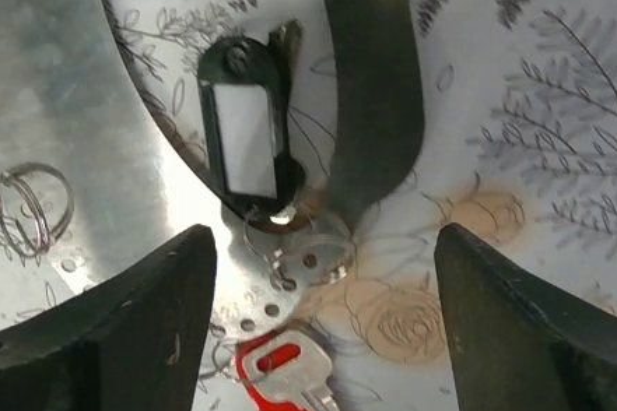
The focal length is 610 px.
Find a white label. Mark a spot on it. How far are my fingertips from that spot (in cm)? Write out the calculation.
Where the fingertips would meet: at (324, 236), depth ≈ 14.9 cm
White label: at (241, 99), depth ≈ 15.2 cm
Forward = object depth − fingertip depth = 15.2 − 14.9 = 0.3 cm
Right of the fingertips ≈ -2.1 cm
Down from the fingertips ≈ -3.4 cm
Total distance = √(forward² + right² + down²) = √(0.3² + (-2.1)² + (-3.4)²) = 4.0 cm
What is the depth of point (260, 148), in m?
0.157
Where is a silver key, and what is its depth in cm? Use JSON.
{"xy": [294, 382], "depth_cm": 18.3}
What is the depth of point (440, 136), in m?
0.152
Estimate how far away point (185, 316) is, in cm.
11.8
